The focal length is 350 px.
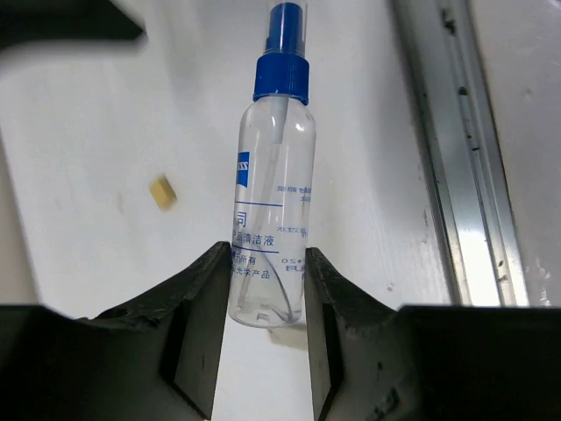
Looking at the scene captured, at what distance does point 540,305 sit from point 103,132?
509 mm

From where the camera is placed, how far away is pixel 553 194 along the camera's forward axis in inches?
8.68

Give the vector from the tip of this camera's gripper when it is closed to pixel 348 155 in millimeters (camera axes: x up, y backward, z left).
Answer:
(66, -144, -64)

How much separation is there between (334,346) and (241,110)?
12.30 inches

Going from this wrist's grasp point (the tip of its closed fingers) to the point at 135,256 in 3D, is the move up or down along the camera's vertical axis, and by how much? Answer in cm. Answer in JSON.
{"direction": "down", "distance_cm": 4.1}

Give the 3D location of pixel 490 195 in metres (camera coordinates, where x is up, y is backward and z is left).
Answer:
(0.013, -0.246, -0.151)

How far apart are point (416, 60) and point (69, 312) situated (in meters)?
0.636

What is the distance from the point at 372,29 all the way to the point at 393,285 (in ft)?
0.683

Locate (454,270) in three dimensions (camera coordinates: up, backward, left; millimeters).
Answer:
(-44, -264, -134)

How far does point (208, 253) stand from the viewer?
13.0 cm

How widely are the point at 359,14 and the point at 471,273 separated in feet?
0.723

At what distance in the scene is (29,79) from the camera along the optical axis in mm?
551

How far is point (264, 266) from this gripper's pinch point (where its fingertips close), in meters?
0.017

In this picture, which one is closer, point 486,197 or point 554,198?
point 554,198

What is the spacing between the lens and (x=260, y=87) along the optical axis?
0.138 meters

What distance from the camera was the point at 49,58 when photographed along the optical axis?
51.2cm

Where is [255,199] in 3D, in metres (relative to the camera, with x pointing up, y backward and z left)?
(0.005, -0.132, 0.010)

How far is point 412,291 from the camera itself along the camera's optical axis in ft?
0.925

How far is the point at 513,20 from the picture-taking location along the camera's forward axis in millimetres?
219

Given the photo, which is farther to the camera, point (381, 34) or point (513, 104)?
point (381, 34)

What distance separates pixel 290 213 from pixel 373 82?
0.192m

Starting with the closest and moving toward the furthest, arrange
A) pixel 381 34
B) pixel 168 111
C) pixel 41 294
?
pixel 381 34 < pixel 168 111 < pixel 41 294

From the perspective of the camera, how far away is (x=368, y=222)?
293 mm

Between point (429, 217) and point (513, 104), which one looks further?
point (429, 217)

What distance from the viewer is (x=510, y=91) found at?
0.737 feet

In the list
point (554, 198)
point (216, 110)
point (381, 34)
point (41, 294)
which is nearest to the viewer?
point (554, 198)

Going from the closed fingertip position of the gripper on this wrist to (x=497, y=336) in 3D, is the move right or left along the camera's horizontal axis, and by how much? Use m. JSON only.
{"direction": "right", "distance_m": 0.027}
